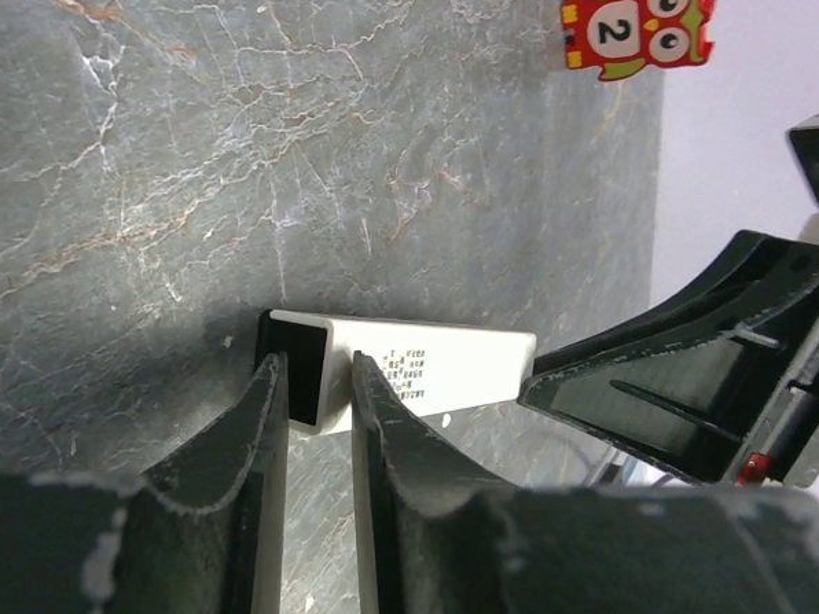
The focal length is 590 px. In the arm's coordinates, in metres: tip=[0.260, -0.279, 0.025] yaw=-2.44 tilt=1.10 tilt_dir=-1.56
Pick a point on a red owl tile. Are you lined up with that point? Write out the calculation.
Red owl tile: at (638, 18)
Where the gripper would land if it went straight down: (320, 372)
Offset right in the picture ≈ 0.232 m
Offset up in the picture ≈ 0.143 m
Picture right, in the arm's axes = (cos(yaw), sin(yaw)) = (cos(-2.44), sin(-2.44)) = (-0.764, -0.645)
Picture up, in the arm's axes = (-sin(yaw), cos(yaw)) = (0.645, -0.764)
Move = offset right · picture right + offset up · picture up = 0.232 · (-0.764, -0.645) + 0.143 · (0.645, -0.764) = (-0.085, -0.259) m
Goal = tip + move = (0.260, -0.279) + (-0.085, -0.259) = (0.175, -0.538) m
Distance to move = √((-0.085)² + (-0.259)²) = 0.273 m
Lined up (within 0.02 m)? 0.273 ≥ 0.02, so no
